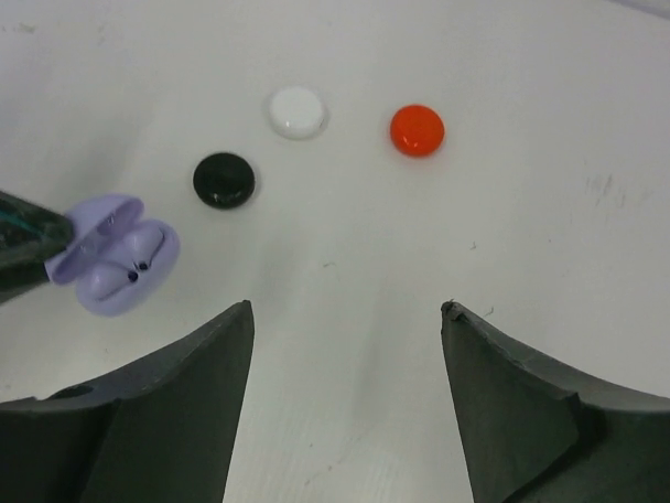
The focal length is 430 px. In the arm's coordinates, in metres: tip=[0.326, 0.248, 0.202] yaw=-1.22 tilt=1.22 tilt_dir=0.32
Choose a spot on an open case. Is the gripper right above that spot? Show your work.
Open case: at (83, 233)
Where the gripper would land: (327, 365)
Error right in the picture ≈ -0.101 m
Error up in the picture ≈ 0.032 m
Picture right, in the arm's axes = (cos(yaw), sin(yaw)) = (cos(-1.22), sin(-1.22)) = (0.344, -0.939)
Picture up, in the arm's axes = (-sin(yaw), cos(yaw)) = (0.939, 0.344)
Move = error right × picture right + error up × picture up = -0.101 × (0.344, -0.939) + 0.032 × (0.939, 0.344) = (-0.005, 0.106) m
Target = tip + move = (0.326, 0.248) + (-0.005, 0.106) = (0.321, 0.354) m
Length of the move = √((-0.005)² + 0.106²) = 0.106 m
Lined up (within 0.02 m)? 0.106 ≥ 0.02, so no
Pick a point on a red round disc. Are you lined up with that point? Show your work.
Red round disc: at (417, 129)
Where the gripper would land: (327, 365)
Error right in the picture ≈ 0.074 m
Error up in the picture ≈ 0.201 m
Picture right, in the arm's axes = (cos(yaw), sin(yaw)) = (cos(-1.22), sin(-1.22)) = (0.344, -0.939)
Picture up, in the arm's axes = (-sin(yaw), cos(yaw)) = (0.939, 0.344)
Move = error right × picture right + error up × picture up = 0.074 × (0.344, -0.939) + 0.201 × (0.939, 0.344) = (0.214, 0.000) m
Target = tip + move = (0.326, 0.248) + (0.214, 0.000) = (0.540, 0.248) m
Length of the move = √(0.214² + 0.000²) = 0.214 m
Lined up (within 0.02 m)? 0.214 ≥ 0.02, so no
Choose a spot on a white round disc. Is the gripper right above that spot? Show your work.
White round disc: at (298, 113)
Where the gripper would land: (327, 365)
Error right in the picture ≈ -0.029 m
Error up in the picture ≈ 0.211 m
Picture right, in the arm's axes = (cos(yaw), sin(yaw)) = (cos(-1.22), sin(-1.22)) = (0.344, -0.939)
Picture up, in the arm's axes = (-sin(yaw), cos(yaw)) = (0.939, 0.344)
Move = error right × picture right + error up × picture up = -0.029 × (0.344, -0.939) + 0.211 × (0.939, 0.344) = (0.188, 0.100) m
Target = tip + move = (0.326, 0.248) + (0.188, 0.100) = (0.514, 0.348) m
Length of the move = √(0.188² + 0.100²) = 0.213 m
Lined up (within 0.02 m)? 0.213 ≥ 0.02, so no
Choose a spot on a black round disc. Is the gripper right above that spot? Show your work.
Black round disc: at (224, 180)
Where the gripper would land: (327, 365)
Error right in the picture ≈ -0.086 m
Error up in the picture ≈ 0.142 m
Picture right, in the arm's axes = (cos(yaw), sin(yaw)) = (cos(-1.22), sin(-1.22)) = (0.344, -0.939)
Picture up, in the arm's axes = (-sin(yaw), cos(yaw)) = (0.939, 0.344)
Move = error right × picture right + error up × picture up = -0.086 × (0.344, -0.939) + 0.142 × (0.939, 0.344) = (0.104, 0.130) m
Target = tip + move = (0.326, 0.248) + (0.104, 0.130) = (0.430, 0.378) m
Length of the move = √(0.104² + 0.130²) = 0.166 m
Lined up (within 0.02 m)? 0.166 ≥ 0.02, so no
